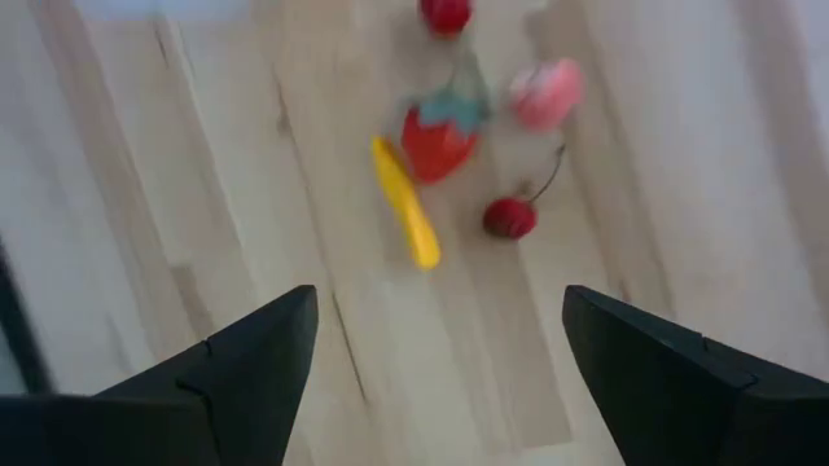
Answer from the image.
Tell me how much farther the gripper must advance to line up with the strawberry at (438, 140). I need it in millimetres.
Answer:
73 mm
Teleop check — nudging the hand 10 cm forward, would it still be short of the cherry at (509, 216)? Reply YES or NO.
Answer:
NO
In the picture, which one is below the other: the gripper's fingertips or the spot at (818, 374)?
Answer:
the spot at (818, 374)
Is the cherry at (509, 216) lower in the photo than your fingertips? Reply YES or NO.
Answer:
NO
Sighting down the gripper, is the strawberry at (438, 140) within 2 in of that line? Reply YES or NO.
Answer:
YES
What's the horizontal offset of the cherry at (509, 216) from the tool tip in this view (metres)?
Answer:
0.031 m to the right
